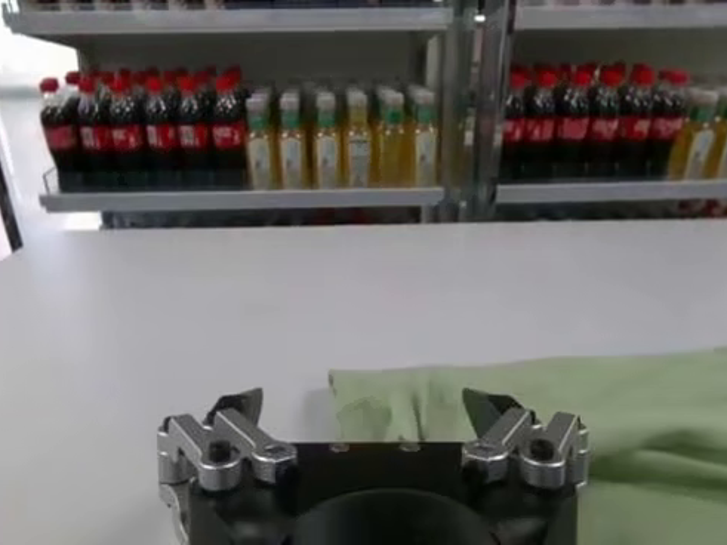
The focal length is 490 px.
the spot at (573, 344) / the spot at (563, 262) distance (m) = 0.17
estimated depth of the spot at (557, 54) (m) = 1.34
farther of the spot at (563, 262) and the spot at (379, 336) = spot at (563, 262)
camera-to-spot at (557, 120) distance (m) = 1.11
